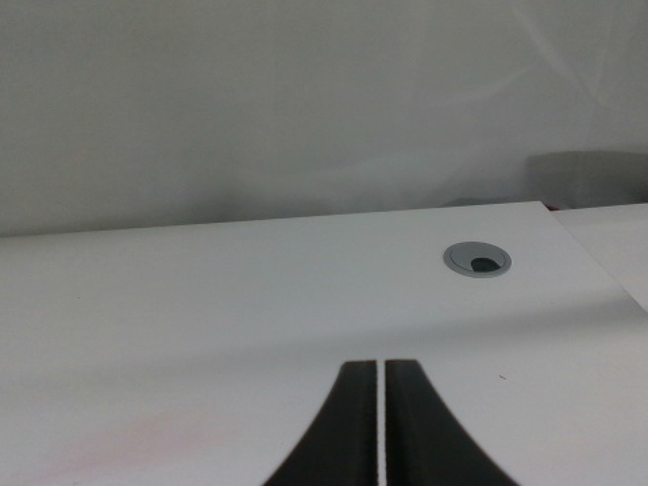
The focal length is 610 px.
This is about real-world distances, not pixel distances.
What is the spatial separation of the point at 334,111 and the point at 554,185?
265 millimetres

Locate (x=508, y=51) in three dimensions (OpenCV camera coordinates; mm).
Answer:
(174, -180, 571)

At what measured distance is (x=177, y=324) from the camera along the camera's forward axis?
1.443 feet

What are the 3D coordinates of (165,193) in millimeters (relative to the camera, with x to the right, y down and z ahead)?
(-145, -45, 566)

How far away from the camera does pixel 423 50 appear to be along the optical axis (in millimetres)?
551

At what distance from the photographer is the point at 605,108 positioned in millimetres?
622

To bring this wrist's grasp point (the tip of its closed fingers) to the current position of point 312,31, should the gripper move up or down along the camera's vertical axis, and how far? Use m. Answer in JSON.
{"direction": "up", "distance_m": 0.212}

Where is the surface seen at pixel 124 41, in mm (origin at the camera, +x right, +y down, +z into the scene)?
(-158, -160, 494)

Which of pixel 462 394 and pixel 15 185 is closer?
pixel 462 394

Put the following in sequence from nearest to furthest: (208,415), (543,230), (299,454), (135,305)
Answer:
1. (299,454)
2. (208,415)
3. (135,305)
4. (543,230)

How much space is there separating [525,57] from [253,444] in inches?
17.34

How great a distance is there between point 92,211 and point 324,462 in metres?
0.53

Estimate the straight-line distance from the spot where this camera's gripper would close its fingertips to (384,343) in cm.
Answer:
30.1

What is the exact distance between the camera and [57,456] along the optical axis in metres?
0.34

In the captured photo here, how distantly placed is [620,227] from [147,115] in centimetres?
45.9

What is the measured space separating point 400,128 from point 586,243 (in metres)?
0.21

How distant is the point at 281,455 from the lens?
1.092ft

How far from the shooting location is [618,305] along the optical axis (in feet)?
1.49

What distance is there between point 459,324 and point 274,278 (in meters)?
0.15

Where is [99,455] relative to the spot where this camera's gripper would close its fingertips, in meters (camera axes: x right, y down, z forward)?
(-0.134, 0.082, 0.218)

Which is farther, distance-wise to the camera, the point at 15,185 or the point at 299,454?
the point at 15,185

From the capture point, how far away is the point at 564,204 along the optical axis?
0.67m

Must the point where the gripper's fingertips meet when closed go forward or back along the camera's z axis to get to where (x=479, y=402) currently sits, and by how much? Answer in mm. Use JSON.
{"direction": "forward", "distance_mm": 246}

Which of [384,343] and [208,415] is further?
[384,343]

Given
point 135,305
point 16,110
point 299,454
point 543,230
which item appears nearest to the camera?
point 299,454

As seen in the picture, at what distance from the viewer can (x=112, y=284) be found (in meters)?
0.49

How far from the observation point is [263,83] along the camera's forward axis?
1.752 ft
